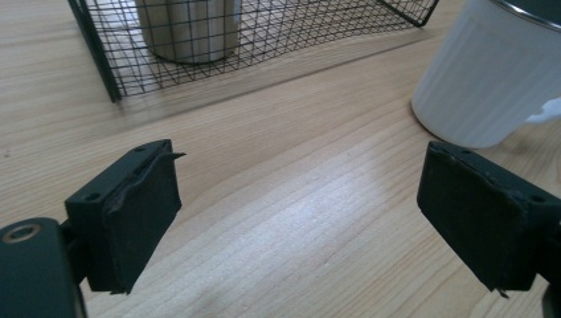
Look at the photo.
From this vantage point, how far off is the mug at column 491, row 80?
around 188 millimeters
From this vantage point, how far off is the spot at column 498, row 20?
around 169 millimeters
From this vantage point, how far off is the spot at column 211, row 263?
around 153 millimeters
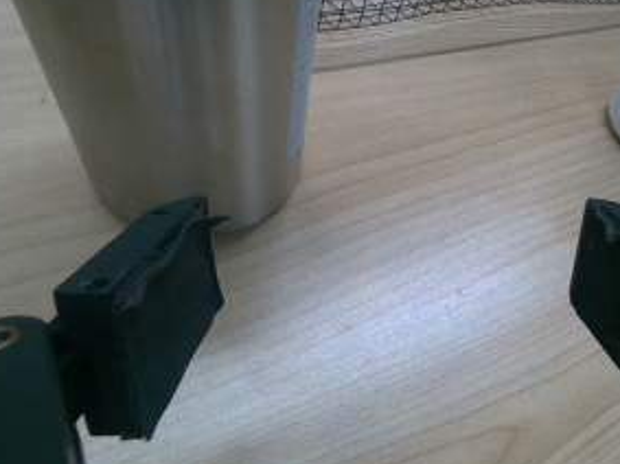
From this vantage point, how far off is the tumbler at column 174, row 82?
around 133 millimeters
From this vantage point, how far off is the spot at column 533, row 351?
around 177 millimeters
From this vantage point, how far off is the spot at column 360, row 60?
around 271 millimeters
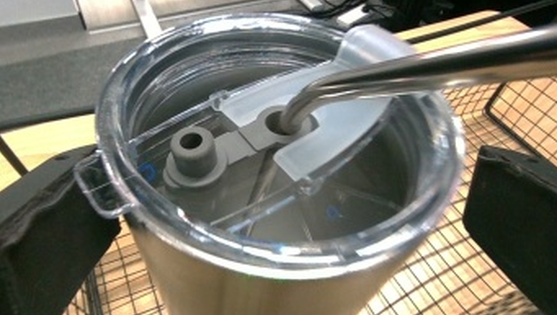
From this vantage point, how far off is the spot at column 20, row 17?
around 1337 millimeters
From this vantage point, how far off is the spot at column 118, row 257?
around 225 millimeters
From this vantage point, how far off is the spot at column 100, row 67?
around 1314 millimeters
